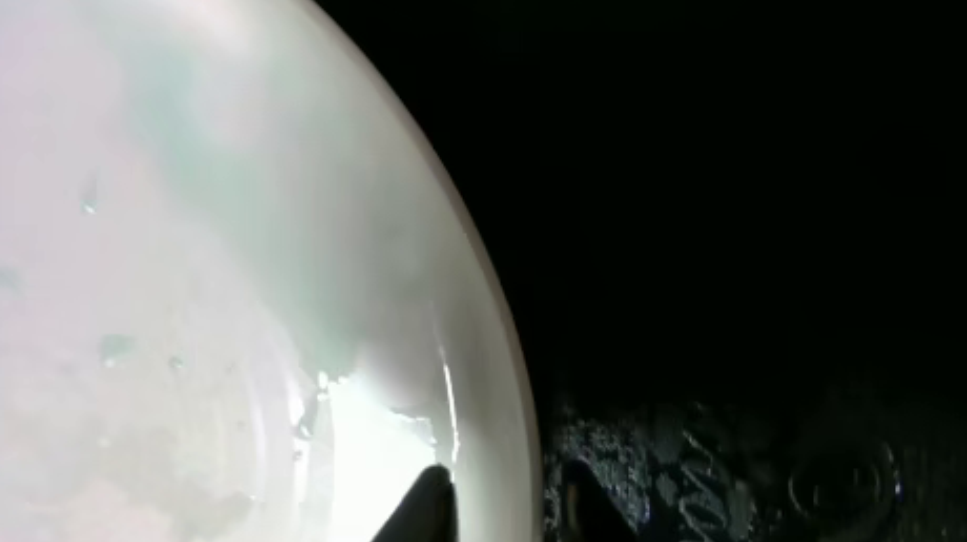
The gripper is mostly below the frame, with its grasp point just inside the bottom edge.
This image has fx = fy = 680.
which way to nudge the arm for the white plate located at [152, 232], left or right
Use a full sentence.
Compared with the jaws, the white plate is off to the left.
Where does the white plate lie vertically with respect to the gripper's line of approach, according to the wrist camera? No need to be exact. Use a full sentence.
Seen from the wrist camera, the white plate sits off the gripper axis vertically, at 30 mm up.
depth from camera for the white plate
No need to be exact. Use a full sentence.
The camera is separated from the white plate by 113 mm.
